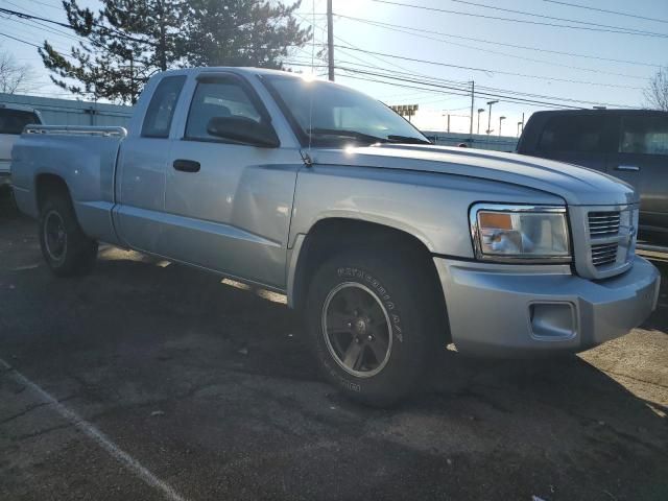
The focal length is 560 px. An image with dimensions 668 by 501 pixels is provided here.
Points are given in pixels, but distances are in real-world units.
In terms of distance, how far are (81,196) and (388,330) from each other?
3.51m

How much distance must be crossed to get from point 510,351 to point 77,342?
9.77 ft

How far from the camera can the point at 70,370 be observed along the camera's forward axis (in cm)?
347

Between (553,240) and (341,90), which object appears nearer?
(553,240)

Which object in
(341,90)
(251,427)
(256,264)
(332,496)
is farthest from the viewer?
(341,90)

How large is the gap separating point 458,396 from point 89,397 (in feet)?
6.92

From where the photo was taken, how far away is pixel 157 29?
21.8 metres

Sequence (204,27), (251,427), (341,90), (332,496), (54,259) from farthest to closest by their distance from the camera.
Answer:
1. (204,27)
2. (54,259)
3. (341,90)
4. (251,427)
5. (332,496)

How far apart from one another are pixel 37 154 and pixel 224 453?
4.46 metres

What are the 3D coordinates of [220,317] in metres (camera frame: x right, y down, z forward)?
(-0.95, 0.57, 4.68)

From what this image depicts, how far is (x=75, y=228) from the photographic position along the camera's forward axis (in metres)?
5.40

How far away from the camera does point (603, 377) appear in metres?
3.67

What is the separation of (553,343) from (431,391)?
0.96m

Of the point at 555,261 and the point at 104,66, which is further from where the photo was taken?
the point at 104,66

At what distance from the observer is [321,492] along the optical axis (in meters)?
2.31

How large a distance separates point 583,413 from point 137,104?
4.12 m

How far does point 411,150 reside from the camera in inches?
130

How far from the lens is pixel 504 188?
105 inches

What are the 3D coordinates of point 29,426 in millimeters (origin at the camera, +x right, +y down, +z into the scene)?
(-1514, 875, 2770)

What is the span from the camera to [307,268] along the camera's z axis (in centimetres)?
338

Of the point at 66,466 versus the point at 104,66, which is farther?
the point at 104,66

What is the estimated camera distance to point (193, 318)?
4.62m

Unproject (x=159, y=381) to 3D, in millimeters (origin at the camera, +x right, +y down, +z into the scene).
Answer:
(-1051, 787, 3346)
